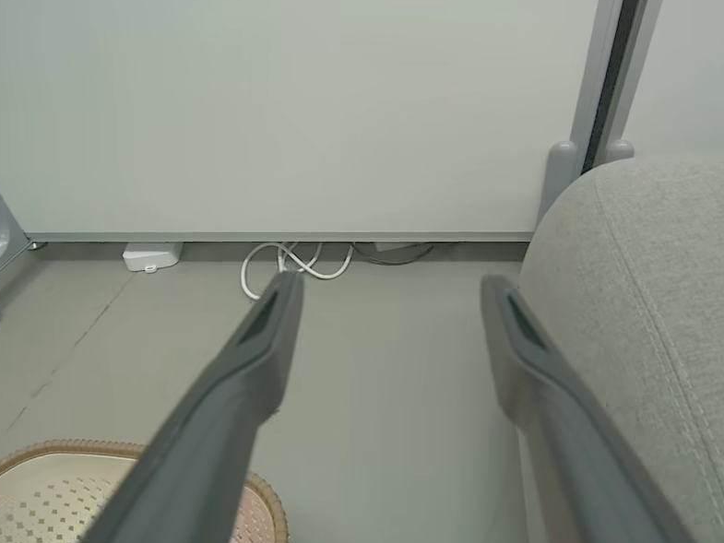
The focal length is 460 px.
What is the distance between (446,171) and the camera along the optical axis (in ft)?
2.19

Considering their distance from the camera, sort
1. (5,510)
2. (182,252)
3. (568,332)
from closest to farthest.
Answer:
(568,332) → (5,510) → (182,252)

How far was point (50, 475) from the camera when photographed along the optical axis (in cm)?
42.3

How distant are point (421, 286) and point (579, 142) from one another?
1.084 ft

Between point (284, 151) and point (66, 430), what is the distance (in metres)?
0.48

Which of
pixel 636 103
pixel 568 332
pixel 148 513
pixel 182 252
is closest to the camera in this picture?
pixel 148 513

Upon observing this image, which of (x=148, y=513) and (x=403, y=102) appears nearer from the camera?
(x=148, y=513)

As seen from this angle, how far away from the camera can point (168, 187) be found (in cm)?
74.4

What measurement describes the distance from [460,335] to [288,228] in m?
0.34

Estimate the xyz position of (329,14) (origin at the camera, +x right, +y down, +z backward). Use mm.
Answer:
(-40, -318, -550)

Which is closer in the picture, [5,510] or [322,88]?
[5,510]

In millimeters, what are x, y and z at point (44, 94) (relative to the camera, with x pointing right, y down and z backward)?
(-457, -256, -663)

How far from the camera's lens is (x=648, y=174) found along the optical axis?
1.099ft

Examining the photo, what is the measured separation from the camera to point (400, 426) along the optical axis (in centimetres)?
56.8

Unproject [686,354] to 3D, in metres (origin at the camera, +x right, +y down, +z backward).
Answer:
(0.161, 0.042, -0.210)

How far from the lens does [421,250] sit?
32.58 inches

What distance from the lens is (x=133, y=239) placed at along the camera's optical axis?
2.711ft

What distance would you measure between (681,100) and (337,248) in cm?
59.1

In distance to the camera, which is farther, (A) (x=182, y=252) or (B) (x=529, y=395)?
(A) (x=182, y=252)

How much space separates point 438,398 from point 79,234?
2.274 ft

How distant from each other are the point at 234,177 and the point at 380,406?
413mm

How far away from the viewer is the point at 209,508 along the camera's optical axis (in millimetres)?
63

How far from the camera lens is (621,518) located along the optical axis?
5.5cm
